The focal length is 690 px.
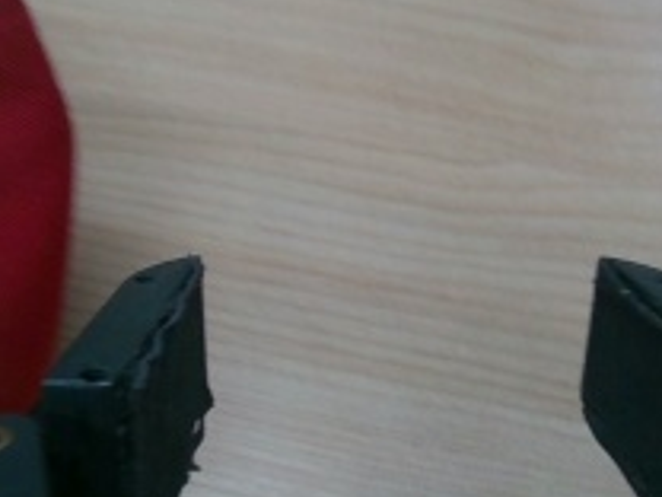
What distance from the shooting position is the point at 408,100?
0.711 feet

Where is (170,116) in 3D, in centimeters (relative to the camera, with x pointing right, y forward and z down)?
(-5.0, 21.8, -4.1)

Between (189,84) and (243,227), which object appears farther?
(189,84)

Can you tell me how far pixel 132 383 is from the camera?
0.07 m

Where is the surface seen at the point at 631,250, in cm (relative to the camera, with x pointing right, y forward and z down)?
(7.7, 17.7, 0.0)

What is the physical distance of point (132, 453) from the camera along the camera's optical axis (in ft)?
0.23

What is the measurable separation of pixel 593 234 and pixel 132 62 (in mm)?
159

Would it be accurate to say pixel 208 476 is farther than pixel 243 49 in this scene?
No

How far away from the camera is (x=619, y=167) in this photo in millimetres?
195

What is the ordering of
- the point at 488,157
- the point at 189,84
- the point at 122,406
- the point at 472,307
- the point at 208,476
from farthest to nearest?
the point at 189,84 > the point at 488,157 > the point at 472,307 > the point at 208,476 > the point at 122,406

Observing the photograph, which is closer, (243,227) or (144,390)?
(144,390)

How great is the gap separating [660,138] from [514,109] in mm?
43

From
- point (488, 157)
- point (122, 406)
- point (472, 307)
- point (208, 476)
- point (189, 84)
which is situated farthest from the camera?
point (189, 84)

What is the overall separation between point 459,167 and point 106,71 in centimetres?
12.4

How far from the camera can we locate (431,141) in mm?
205

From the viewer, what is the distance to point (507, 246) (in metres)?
0.18

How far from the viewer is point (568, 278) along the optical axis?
17.2cm

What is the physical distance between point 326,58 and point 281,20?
0.091ft

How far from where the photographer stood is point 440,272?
17.5 cm

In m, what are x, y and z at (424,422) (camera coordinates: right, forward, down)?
(0.020, 0.150, 0.038)

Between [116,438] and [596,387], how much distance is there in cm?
6.6

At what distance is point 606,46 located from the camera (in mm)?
229
